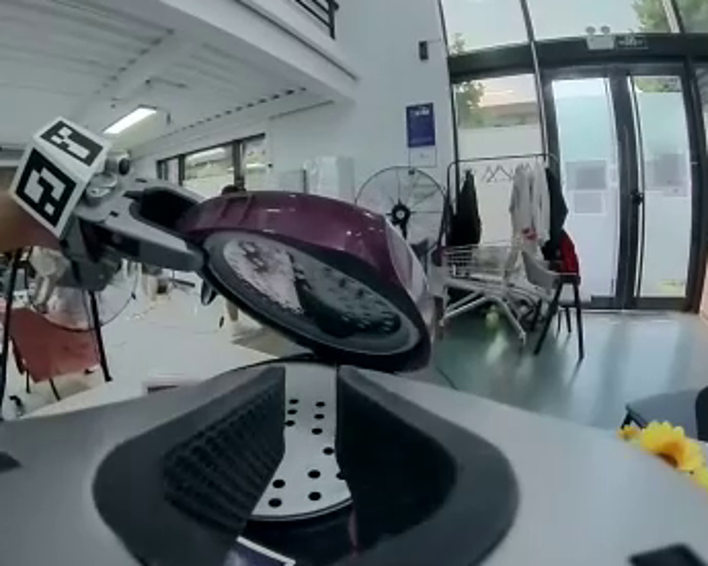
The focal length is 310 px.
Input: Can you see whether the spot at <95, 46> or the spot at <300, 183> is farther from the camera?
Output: the spot at <300, 183>
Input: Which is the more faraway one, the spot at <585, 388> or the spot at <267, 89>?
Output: the spot at <267, 89>
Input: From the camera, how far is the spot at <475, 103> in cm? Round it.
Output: approximately 288 cm
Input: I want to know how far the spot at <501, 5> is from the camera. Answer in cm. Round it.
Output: approximately 242 cm
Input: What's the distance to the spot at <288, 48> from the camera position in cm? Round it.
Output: approximately 208 cm
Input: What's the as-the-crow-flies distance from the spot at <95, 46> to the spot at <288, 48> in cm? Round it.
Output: approximately 172 cm
